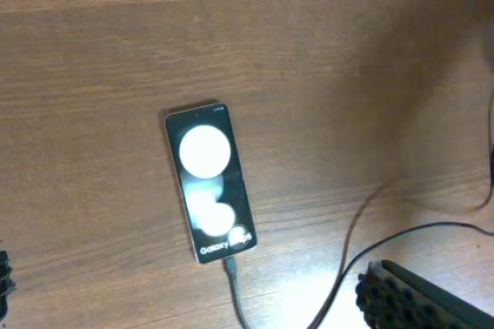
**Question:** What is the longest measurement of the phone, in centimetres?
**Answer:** It comes to about 16.3 cm.

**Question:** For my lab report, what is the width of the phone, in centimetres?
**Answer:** About 6.9 cm across.

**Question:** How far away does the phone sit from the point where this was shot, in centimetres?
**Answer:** It's 40.8 cm away.

